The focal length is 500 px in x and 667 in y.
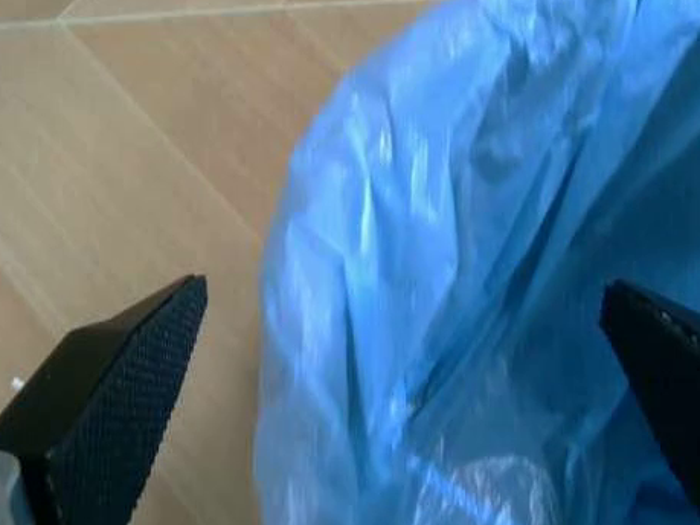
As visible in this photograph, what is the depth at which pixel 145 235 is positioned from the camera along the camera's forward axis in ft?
1.267

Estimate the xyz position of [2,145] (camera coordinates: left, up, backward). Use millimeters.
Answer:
(281, 70, -407)

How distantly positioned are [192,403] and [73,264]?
12.5 centimetres

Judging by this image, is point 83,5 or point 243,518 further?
point 83,5

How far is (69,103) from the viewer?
42.2 centimetres

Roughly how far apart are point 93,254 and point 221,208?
0.099 meters

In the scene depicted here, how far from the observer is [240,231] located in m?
0.390

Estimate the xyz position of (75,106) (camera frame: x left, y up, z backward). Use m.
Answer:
(0.229, 0.098, -0.421)

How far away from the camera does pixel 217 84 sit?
432mm

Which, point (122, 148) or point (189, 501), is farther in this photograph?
point (122, 148)

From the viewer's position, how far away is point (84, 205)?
1.288 ft

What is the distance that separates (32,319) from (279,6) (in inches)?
11.15

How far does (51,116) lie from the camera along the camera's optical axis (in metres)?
0.417

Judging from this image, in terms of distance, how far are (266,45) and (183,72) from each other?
7.4 cm

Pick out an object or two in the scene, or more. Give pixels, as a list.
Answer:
- crinkly light-blue bag (520, 225)

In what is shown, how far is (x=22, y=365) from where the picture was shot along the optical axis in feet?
1.148

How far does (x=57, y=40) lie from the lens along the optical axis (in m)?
0.442
